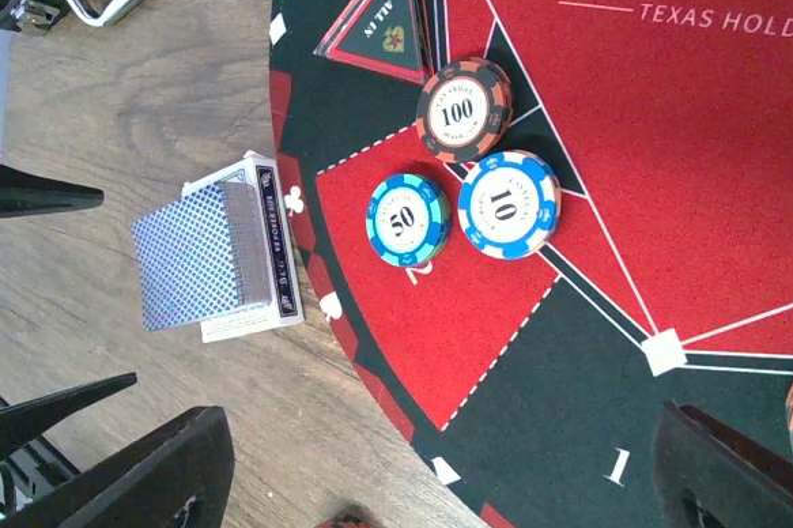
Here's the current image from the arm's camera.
Along the tool axis, the blue-rimmed chip located at <410, 210> sits beyond the tool tip by 140 millimetres.
Taken left-right from the claw, the blue-rimmed chip located at <410, 210> is located 13 millimetres to the left.
